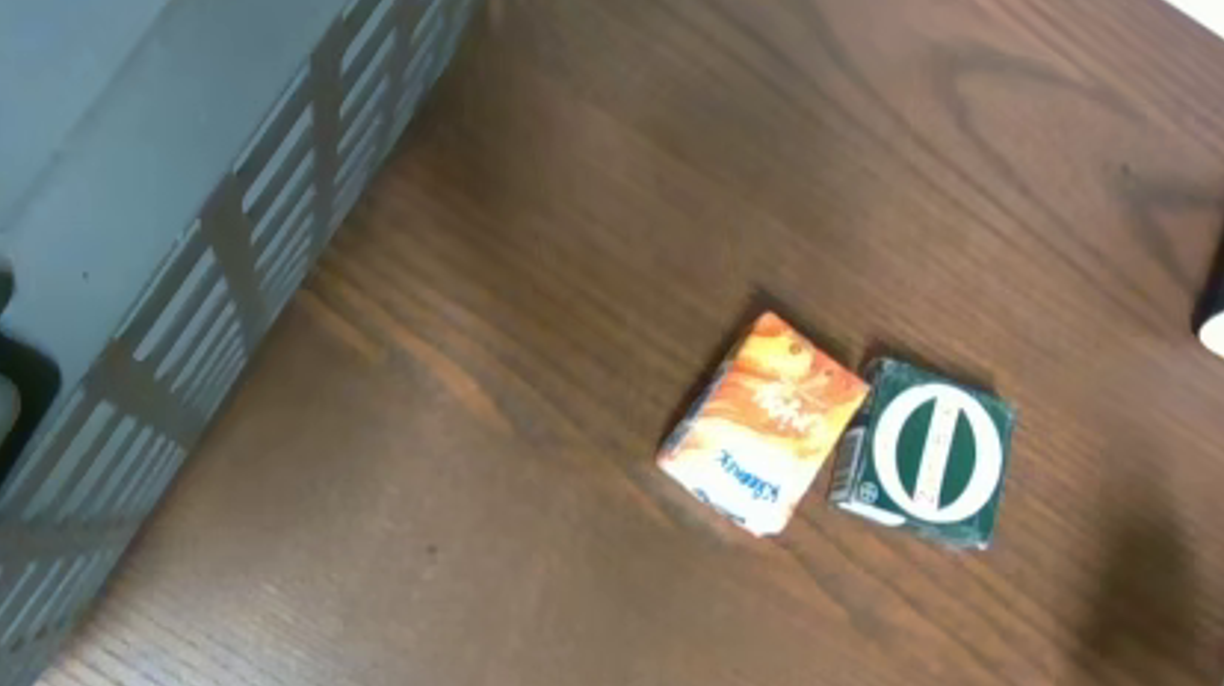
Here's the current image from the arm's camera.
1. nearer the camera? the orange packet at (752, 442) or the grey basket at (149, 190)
The grey basket, I think.
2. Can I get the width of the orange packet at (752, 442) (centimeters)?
The orange packet at (752, 442): about 5.3 cm.
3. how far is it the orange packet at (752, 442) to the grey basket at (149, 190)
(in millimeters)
Estimated: 251 mm.
